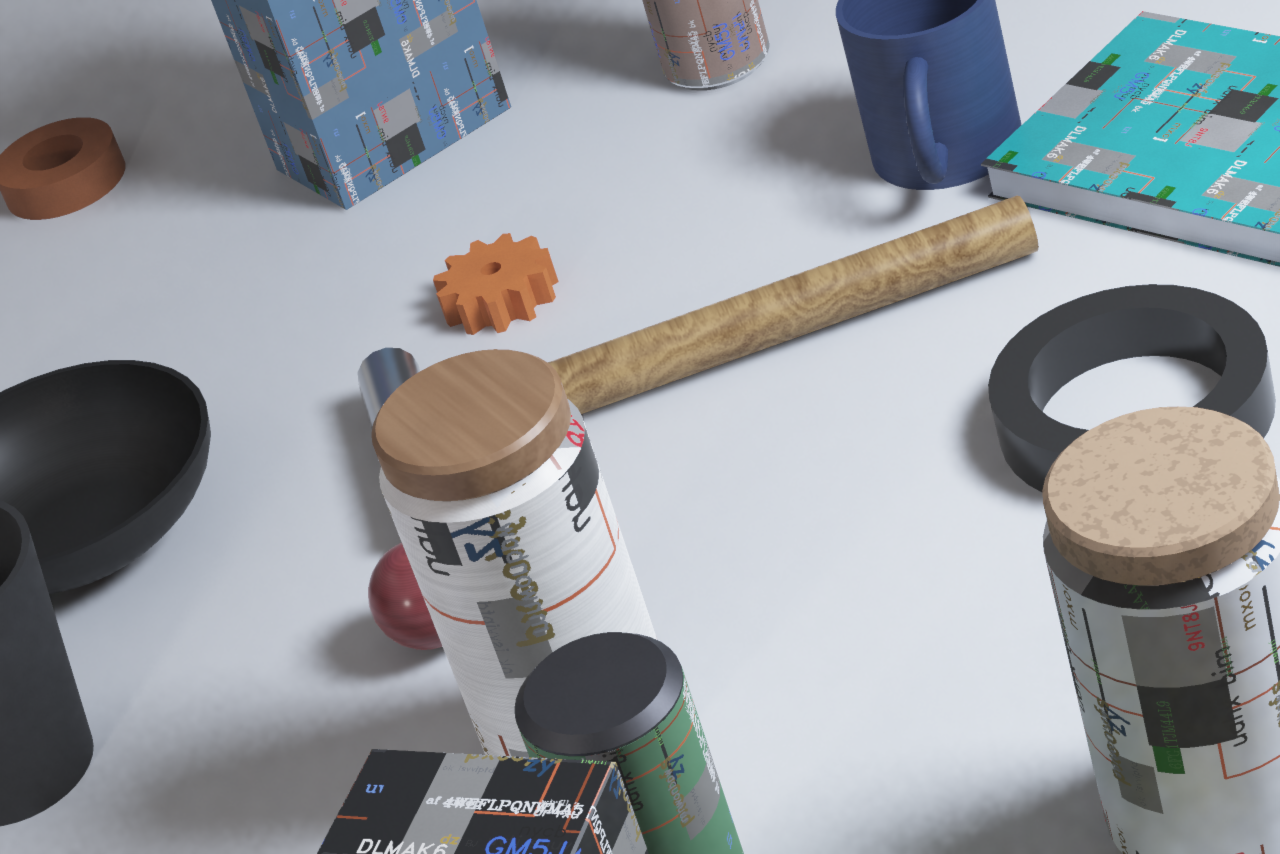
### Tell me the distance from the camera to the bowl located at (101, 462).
about 1.31 meters

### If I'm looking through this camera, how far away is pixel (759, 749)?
about 1.07 meters

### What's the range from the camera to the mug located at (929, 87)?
about 1.29 meters

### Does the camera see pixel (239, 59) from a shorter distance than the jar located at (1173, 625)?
no

